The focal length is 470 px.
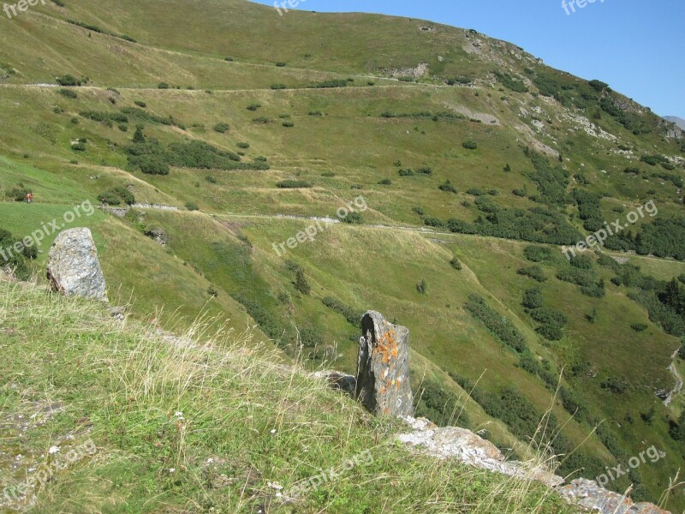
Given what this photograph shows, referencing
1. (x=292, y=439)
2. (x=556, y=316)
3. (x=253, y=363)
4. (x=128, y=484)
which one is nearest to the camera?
(x=128, y=484)

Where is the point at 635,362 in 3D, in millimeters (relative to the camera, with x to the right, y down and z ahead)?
(42228, 15227, 68125)

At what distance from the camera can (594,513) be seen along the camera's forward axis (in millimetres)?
6641

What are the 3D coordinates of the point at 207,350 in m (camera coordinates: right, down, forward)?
(-2.55, 1.77, 8.93)

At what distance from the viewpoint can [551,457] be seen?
6.64 m

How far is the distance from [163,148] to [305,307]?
46537mm

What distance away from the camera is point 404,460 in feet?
22.6

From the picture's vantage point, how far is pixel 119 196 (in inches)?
1934

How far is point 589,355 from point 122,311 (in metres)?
70.6

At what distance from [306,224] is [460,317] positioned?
24.6m

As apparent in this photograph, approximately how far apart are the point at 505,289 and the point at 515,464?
73.5 metres

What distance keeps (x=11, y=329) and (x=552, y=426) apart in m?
53.1

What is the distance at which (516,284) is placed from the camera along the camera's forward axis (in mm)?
79312

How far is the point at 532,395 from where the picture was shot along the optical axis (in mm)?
55281

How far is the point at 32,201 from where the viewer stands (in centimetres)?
3844

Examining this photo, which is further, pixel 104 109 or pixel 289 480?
pixel 104 109

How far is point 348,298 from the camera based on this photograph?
56125 millimetres

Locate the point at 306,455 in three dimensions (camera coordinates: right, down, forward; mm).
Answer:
(-496, 2704, 6453)

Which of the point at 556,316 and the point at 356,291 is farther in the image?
the point at 556,316

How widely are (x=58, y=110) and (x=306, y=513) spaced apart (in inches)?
3115

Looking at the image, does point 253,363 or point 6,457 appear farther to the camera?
point 253,363

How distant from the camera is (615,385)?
63.8m

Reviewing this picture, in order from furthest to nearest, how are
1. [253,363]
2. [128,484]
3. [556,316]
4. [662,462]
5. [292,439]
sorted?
[556,316] > [662,462] > [253,363] > [292,439] > [128,484]
